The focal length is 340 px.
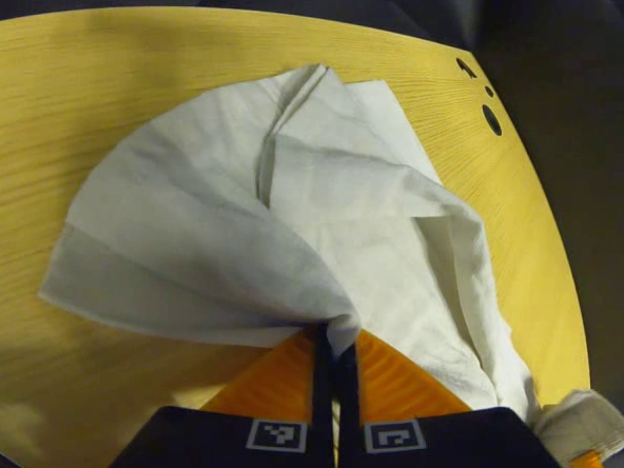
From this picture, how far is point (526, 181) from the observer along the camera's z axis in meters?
0.459

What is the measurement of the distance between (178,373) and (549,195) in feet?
2.209

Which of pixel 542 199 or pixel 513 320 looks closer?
pixel 513 320

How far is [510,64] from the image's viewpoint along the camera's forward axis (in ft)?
1.475

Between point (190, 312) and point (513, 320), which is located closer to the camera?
point (190, 312)

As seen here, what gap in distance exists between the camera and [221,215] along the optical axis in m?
0.122

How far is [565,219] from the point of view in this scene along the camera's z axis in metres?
0.521

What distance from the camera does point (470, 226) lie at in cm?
20.0

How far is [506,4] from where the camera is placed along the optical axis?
0.368m

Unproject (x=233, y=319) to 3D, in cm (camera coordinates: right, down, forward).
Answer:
(-2.9, 3.7, 12.1)

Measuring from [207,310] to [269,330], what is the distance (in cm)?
2.6

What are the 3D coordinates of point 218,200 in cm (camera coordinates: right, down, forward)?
(-3.5, -1.3, 12.3)

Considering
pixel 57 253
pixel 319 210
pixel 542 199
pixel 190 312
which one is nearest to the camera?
pixel 57 253

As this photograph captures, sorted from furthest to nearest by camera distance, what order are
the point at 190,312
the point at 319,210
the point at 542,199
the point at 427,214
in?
the point at 542,199, the point at 427,214, the point at 319,210, the point at 190,312

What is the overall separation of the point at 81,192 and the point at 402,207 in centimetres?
15.4

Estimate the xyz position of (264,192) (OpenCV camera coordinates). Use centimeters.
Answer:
(-2.0, -1.9, 13.9)

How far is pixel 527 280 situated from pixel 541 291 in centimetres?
6.7

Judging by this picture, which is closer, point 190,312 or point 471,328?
point 190,312

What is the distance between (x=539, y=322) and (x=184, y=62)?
479mm

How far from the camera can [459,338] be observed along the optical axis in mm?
194

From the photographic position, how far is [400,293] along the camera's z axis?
0.174 m

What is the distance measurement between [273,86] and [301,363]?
0.145 metres

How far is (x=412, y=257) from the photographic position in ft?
0.609
